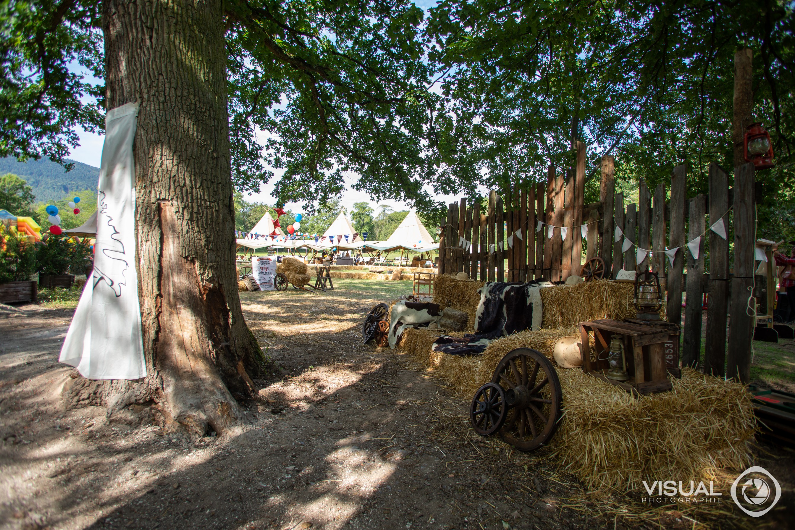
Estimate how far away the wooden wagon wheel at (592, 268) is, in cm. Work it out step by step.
Edges: (581, 268), (605, 268)
Physical size ≈ 27.4 cm
Size in the image = 605 − 581 = 24 px
Focal length ≈ 350 px
Depth = focal length × physical size / size in the image = 350 × 27.4 / 24 = 399.6 cm
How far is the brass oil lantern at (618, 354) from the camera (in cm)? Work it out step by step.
Edges: (612, 335), (621, 381)
Physical size ≈ 33.9 cm
Size in the image = √((621 − 612)² + (381 − 335)²) = 47 px
Depth = focal length × physical size / size in the image = 350 × 33.9 / 47 = 252.4 cm
